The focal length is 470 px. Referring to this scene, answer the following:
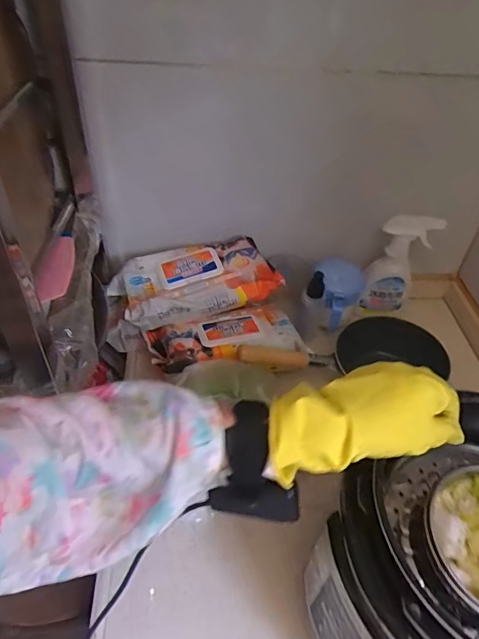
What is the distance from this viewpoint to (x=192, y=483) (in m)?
0.335

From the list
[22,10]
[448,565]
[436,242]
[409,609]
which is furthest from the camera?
[436,242]

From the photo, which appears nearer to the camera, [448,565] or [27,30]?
[448,565]

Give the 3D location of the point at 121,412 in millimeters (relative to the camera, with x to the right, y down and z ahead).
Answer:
(-88, 69, 347)

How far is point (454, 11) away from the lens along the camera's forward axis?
67.8cm

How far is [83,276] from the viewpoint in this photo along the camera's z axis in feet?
2.003

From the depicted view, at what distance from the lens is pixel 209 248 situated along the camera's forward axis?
2.498 ft

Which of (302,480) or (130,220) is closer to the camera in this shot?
(302,480)

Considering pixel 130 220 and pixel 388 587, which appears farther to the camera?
pixel 130 220

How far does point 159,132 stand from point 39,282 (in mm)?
430

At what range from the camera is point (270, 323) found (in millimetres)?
745

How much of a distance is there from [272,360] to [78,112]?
1.793 ft

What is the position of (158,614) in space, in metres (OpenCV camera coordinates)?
(-0.089, 0.323, 0.510)

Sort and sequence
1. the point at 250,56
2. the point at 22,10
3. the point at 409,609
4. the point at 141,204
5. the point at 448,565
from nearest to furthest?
the point at 409,609, the point at 448,565, the point at 22,10, the point at 250,56, the point at 141,204

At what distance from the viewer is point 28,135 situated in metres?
0.558

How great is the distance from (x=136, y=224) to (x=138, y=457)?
0.911 metres

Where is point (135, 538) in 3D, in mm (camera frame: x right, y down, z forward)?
(-77, 161, 342)

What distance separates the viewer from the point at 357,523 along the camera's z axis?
378 mm

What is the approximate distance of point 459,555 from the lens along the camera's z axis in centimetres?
39.3

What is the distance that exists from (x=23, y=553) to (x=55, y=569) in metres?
0.032

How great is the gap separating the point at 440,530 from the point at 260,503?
0.164m

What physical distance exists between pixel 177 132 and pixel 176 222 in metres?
0.328

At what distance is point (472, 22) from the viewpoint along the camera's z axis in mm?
723
